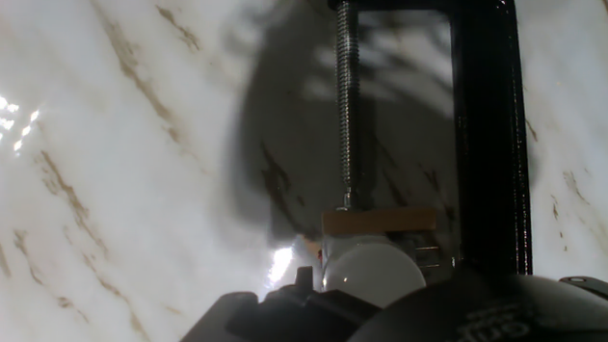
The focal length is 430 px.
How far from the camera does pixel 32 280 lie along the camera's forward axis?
12.29 inches

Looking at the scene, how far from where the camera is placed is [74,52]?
32.2cm

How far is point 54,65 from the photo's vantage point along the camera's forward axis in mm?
321

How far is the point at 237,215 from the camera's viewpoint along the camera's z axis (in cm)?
31.4

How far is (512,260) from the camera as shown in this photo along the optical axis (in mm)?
299

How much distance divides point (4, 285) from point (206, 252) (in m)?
0.14

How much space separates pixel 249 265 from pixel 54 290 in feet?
0.45

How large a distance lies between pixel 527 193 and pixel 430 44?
0.13 meters

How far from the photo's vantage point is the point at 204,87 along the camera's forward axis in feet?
1.05

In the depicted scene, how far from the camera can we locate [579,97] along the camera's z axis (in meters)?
0.32

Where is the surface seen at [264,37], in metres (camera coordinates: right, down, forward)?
(-0.029, -0.099, 0.322)

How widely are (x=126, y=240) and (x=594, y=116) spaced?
349 mm

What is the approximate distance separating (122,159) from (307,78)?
146 millimetres

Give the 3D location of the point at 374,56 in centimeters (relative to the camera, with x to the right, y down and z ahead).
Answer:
(5.2, -8.4, 32.0)

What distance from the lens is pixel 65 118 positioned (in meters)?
0.32

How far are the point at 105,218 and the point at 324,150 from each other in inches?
6.44

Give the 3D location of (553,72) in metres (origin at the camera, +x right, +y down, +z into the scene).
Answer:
(0.183, -0.072, 0.318)

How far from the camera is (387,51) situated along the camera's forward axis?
0.32 meters
